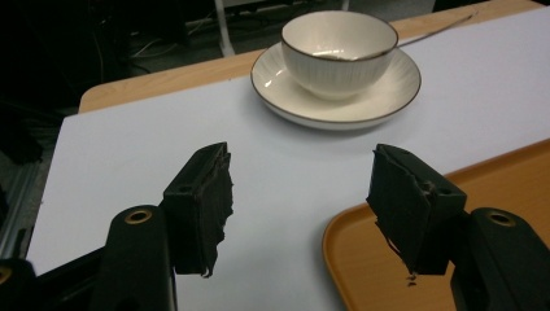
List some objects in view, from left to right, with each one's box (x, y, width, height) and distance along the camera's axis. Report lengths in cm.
white saucer: [250, 43, 172, 88], 32.9 cm
white bowl: [281, 10, 117, 90], 32.9 cm
brown tray: [323, 140, 227, 171], 19.0 cm

